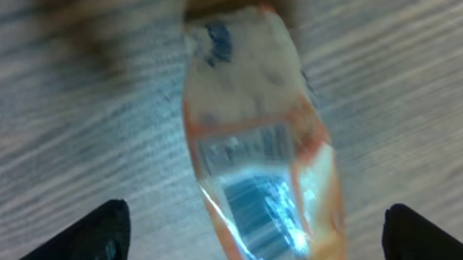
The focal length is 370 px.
Tell me how far the end effector's fingertips are from the beige snack pouch @ (261, 151). In meters, please.
approximately 0.027 m
